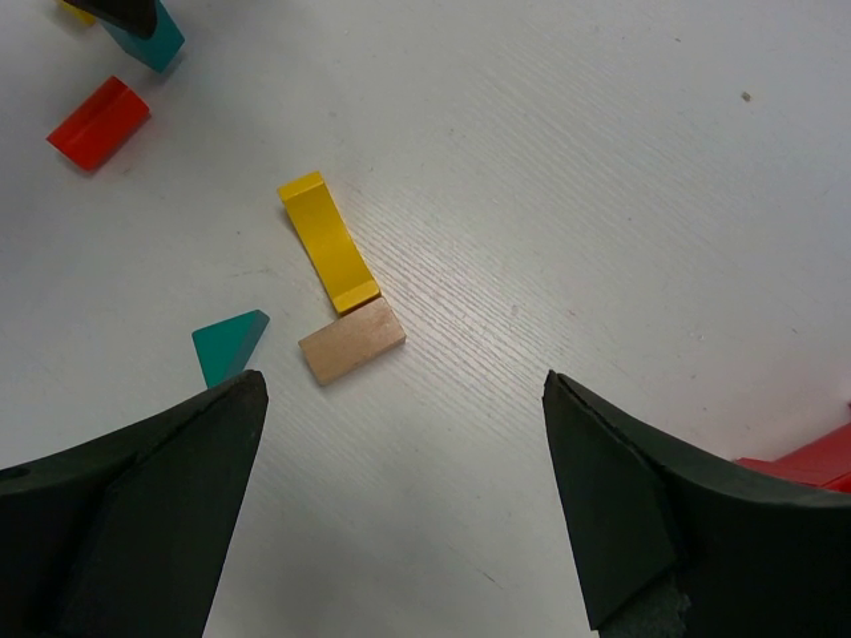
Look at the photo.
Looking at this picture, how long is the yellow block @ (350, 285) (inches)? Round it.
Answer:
3
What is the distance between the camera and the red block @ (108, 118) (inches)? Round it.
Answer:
11
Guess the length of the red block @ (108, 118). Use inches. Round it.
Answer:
2
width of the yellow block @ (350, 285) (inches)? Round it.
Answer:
1
